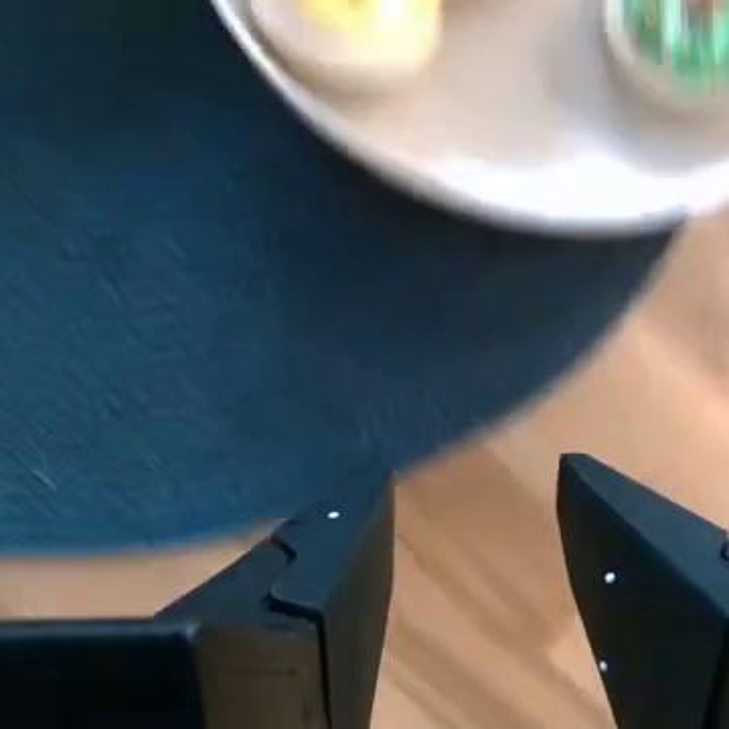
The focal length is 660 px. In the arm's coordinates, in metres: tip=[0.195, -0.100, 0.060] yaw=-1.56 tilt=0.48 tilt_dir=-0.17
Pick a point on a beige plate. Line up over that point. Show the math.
Beige plate: pixel (519, 138)
Where the gripper would land: (436, 464)
Error right in the picture ≈ 0.023 m
Error up in the picture ≈ 0.092 m
Picture right, in the arm's axes = (cos(yaw), sin(yaw)) = (cos(-1.56), sin(-1.56)) = (0.011, -1.000)
Picture up, in the arm's axes = (-sin(yaw), cos(yaw)) = (1.000, 0.011)
Move = error right · picture right + error up · picture up = 0.023 · (0.011, -1.000) + 0.092 · (1.000, 0.011) = (0.092, -0.022) m
Goal = tip + move = (0.195, -0.100) + (0.092, -0.022) = (0.287, -0.122) m
Distance to move = √(0.092² + (-0.022)²) = 0.095 m
Lined up already (within 0.02 m)? 0.095 ≥ 0.02, so no
